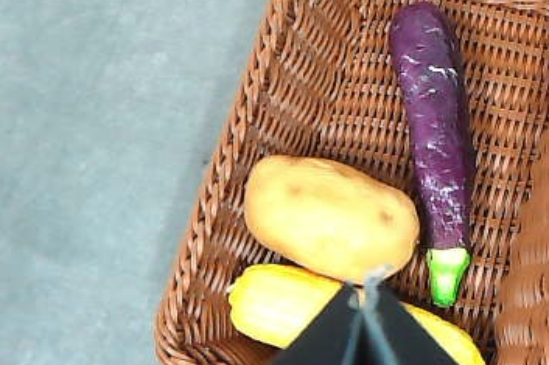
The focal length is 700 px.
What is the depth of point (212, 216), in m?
0.35
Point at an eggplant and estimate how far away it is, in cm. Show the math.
Position in the image: (434, 142)
Opposite edges: (416, 4), (461, 283)
Span in the image = √((461 - 416)² + (283 - 4)²) = 283 px
Actual span ≈ 15.6 cm
Distance = focal length × actual span / span in the image = 700 × 15.6 / 283 = 38.6 cm
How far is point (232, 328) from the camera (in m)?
0.38
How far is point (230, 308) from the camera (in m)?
0.37
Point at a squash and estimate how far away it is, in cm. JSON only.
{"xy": [290, 305], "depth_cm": 34.8}
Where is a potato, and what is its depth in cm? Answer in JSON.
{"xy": [330, 216], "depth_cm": 34.2}
